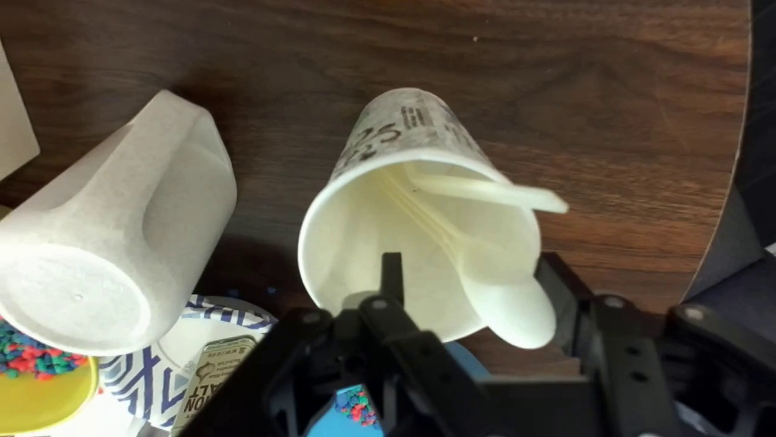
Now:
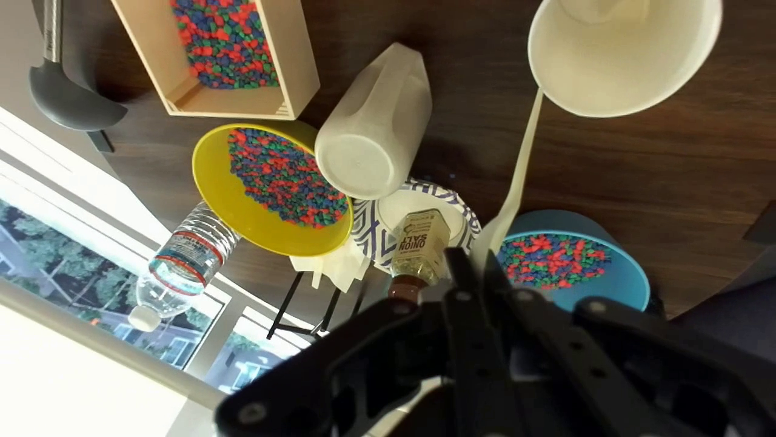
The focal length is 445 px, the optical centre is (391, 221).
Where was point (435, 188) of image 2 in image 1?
[242, 315]
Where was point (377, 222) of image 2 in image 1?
[155, 359]
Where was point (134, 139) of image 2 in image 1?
out of view
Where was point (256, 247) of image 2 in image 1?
out of view
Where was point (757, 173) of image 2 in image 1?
[627, 282]
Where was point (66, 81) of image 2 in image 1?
out of view
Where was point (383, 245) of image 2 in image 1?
[166, 394]
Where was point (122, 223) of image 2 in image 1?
out of view
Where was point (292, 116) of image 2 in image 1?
out of view
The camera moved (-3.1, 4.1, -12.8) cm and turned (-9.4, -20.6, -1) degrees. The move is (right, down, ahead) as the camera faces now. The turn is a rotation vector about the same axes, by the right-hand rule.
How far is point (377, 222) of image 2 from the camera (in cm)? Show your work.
Match in image 1: (155, 359)
Lens distortion: small
Corrected for the turn = (155, 359) rotated by (9.4, 20.6, 1) degrees = (337, 269)
Shift in y = 269 - 222 = 47 px
Pixels from centre = 269 - 221 = 48 px
Depth = (focal length * move down - pixels from centre * move ahead) / shift = (445 * 4.1 - 48 * (-12.8)) / 47 = (1824.5 - (-614.4)) / 47 = 2438.9 / 47 = 51.9 cm
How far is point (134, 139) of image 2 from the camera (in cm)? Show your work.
Match in image 1: out of view, so can't triangulate
Estimated depth ≈ 58.1 cm
